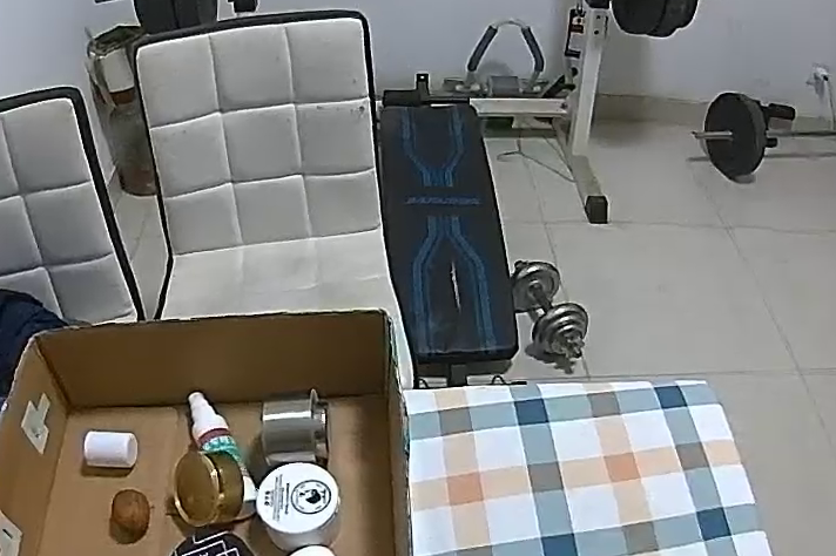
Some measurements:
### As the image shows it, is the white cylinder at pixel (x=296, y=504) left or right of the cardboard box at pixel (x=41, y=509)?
right

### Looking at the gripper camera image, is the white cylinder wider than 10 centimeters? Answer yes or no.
no

